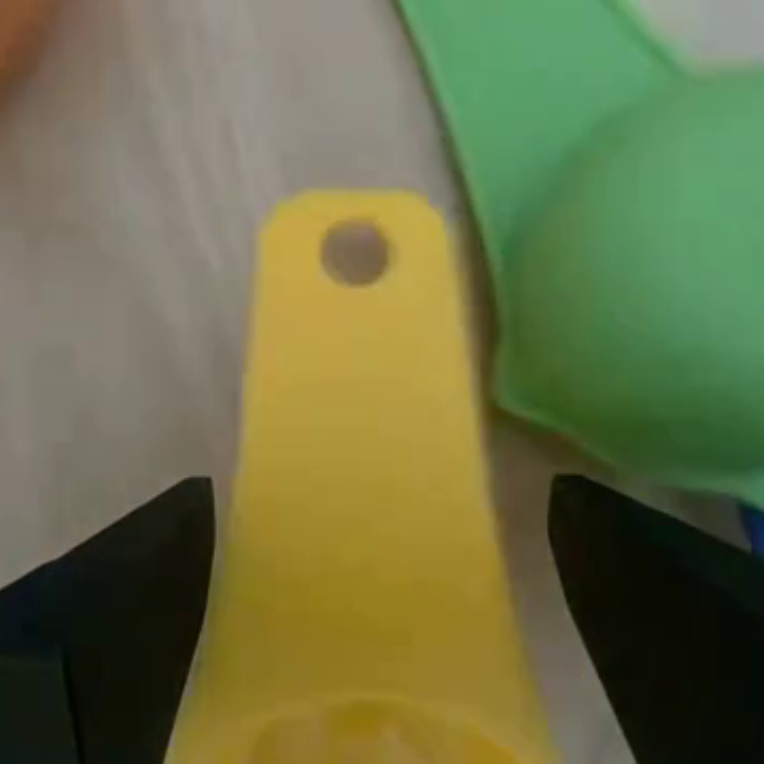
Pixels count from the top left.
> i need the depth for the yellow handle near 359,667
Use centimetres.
Around 8.2 cm.
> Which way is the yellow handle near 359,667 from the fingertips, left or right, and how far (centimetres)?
Left 0.5 cm.
